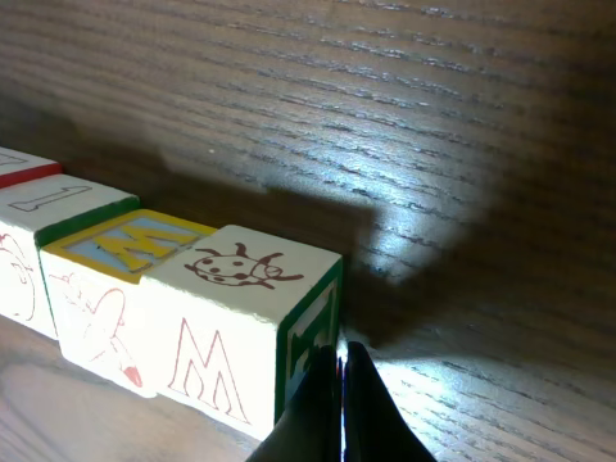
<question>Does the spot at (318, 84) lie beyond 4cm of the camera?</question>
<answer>Yes</answer>
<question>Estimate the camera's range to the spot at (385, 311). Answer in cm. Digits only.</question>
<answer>9.4</answer>
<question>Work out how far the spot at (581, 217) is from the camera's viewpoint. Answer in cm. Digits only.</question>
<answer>6.9</answer>
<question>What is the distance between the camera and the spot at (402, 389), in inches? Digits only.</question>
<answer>3.9</answer>
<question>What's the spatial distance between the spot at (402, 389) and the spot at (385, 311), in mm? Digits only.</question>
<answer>22</answer>
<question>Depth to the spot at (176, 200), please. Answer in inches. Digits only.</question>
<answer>4.4</answer>
